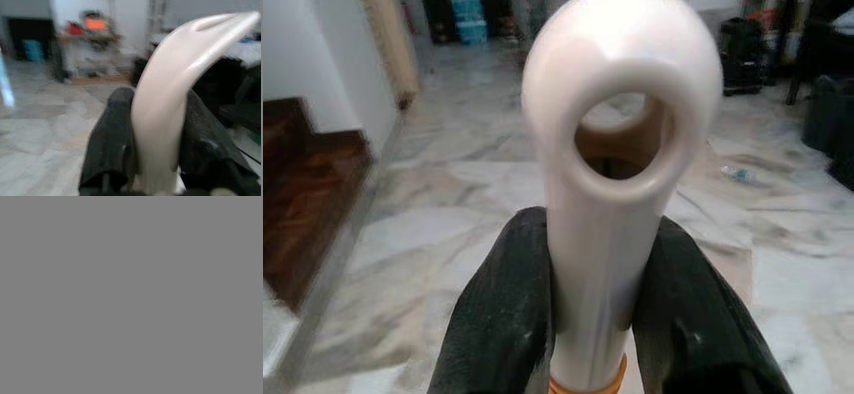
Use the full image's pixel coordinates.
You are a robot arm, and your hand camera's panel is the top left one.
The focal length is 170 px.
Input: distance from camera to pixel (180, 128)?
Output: about 0.060 m
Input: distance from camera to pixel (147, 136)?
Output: about 0.060 m
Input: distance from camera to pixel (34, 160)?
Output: about 1.006 m
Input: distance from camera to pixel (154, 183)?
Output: about 0.070 m
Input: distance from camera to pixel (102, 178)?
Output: about 0.066 m
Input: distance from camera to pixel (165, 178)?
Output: about 0.069 m
